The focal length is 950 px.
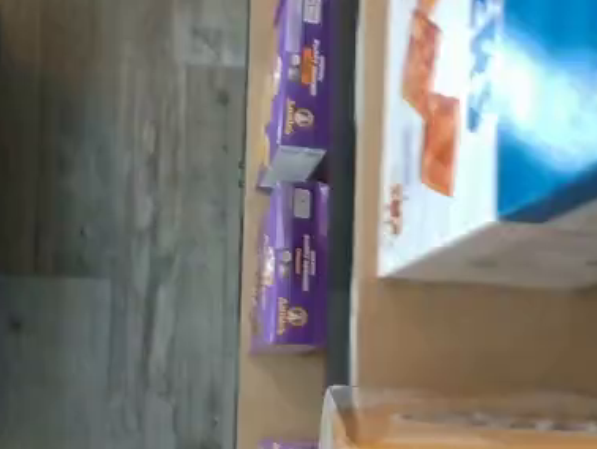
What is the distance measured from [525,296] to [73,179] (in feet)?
2.592

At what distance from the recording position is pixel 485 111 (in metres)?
0.233

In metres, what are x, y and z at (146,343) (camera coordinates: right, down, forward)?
(-0.167, 0.131, 1.046)

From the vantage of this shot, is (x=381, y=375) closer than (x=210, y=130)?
Yes

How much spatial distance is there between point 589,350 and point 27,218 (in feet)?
2.650

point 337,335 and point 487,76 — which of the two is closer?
point 487,76

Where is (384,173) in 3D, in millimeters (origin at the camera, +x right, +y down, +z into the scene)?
(31, -19, 345)

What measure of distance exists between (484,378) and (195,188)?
76.3cm

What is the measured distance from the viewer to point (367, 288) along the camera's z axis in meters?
0.349

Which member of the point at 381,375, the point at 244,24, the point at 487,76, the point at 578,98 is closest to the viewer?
the point at 578,98

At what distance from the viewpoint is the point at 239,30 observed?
1.119m

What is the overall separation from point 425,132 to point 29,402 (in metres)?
0.830

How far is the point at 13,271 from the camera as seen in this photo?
3.416ft

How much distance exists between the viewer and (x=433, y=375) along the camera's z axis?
1.135 feet

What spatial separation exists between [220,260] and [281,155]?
25.0cm

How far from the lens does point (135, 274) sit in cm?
105.8

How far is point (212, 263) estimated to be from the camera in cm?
107.0

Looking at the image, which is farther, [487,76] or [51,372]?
[51,372]

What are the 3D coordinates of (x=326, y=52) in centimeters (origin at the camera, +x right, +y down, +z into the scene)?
(2.4, -14.8, 83.9)

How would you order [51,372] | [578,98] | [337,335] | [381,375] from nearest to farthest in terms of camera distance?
[578,98] < [381,375] < [337,335] < [51,372]

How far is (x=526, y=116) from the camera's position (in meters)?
0.205

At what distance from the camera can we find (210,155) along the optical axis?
1091 millimetres

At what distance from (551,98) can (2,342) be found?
92.4 cm
